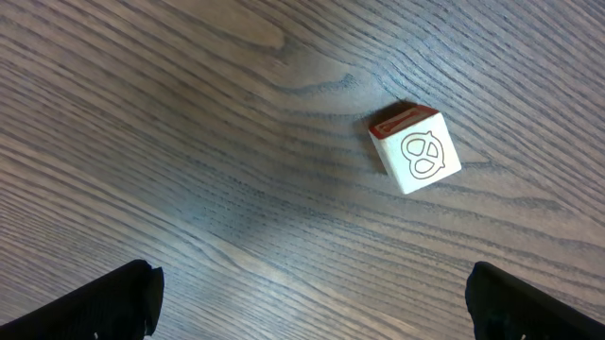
- the move, not forward, that aims the claw at the white cube? Round it.
- 5 centimeters right / 2 centimeters up
- How deep is the white cube relative to the fingertips, in the gripper's pointing direction? Round it.
- 6 centimeters
